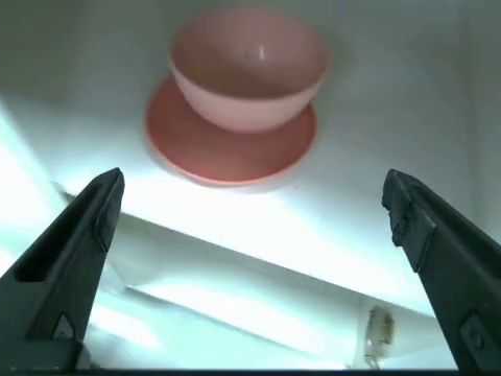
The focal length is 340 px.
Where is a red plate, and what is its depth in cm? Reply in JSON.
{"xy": [223, 157], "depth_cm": 29.7}
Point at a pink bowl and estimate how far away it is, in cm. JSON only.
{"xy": [248, 55], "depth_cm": 34.1}
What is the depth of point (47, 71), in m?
0.36
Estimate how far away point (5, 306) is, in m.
0.07
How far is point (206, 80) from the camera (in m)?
0.34
